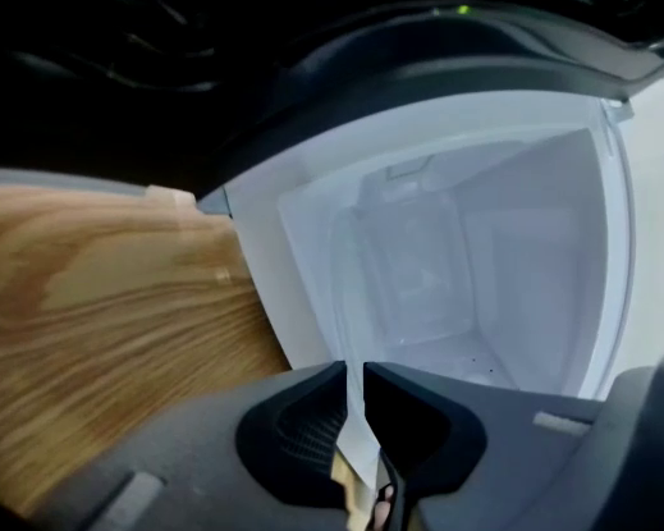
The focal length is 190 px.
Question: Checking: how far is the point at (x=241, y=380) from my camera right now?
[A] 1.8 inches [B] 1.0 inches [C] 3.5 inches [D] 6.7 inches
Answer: C

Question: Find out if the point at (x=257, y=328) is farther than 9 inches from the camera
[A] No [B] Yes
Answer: A

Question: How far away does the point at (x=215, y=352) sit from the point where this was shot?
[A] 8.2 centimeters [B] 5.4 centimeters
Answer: A

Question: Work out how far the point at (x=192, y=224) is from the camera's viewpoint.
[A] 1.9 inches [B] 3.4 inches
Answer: B

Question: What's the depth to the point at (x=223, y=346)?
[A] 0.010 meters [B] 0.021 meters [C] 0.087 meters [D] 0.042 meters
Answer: C

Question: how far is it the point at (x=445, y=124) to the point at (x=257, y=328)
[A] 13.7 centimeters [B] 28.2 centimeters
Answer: A

